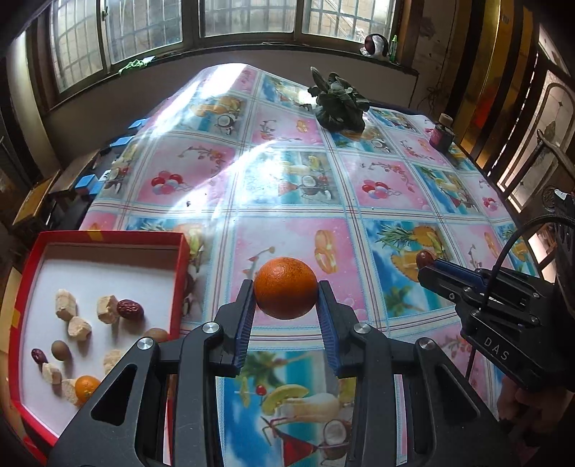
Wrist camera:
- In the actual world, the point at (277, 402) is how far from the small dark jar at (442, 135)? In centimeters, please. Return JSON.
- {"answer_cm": 59.2}
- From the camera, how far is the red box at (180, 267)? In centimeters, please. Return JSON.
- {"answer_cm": 18.5}
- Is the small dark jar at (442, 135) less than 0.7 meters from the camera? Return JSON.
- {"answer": true}
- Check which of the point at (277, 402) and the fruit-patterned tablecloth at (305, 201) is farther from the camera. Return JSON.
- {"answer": "fruit-patterned tablecloth at (305, 201)"}
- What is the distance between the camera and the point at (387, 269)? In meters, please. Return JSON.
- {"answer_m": 0.222}
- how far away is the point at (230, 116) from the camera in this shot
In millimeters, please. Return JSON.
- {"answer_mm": 357}
